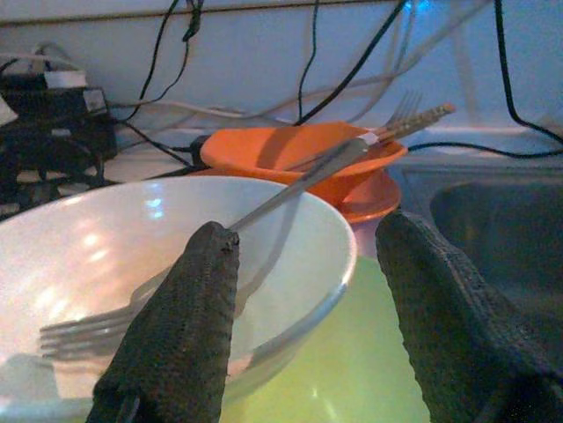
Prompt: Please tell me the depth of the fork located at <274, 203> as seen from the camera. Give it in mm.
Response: ~189 millimetres

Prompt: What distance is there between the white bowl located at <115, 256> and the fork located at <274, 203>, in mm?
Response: ~90 millimetres

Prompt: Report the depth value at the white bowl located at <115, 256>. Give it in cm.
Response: ~19 centimetres

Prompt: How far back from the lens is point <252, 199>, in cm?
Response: ~20 centimetres

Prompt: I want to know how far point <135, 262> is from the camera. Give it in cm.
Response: ~19 centimetres

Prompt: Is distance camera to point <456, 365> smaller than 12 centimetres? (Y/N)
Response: Y

